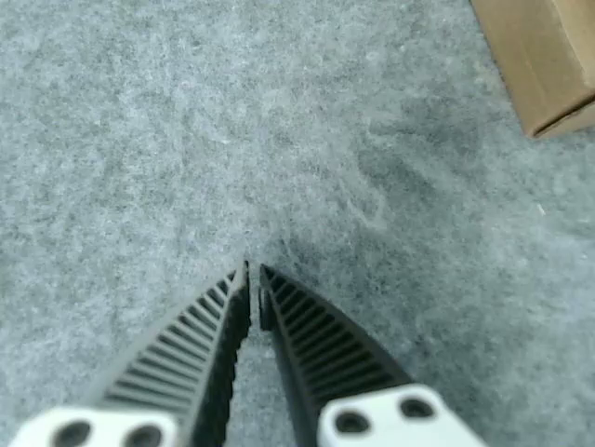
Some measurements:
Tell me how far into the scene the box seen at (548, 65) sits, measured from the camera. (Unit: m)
Somewhere near 0.137 m.
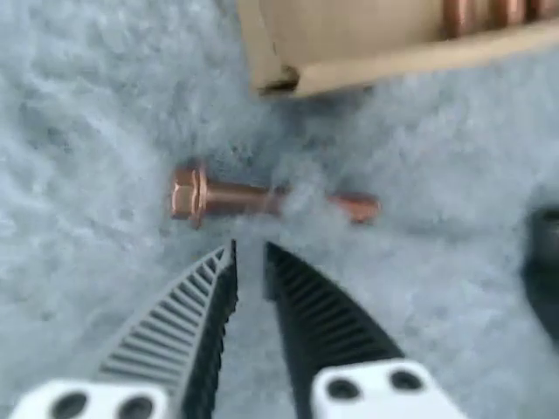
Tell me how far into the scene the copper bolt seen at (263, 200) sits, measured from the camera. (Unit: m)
Somewhere near 0.135 m.
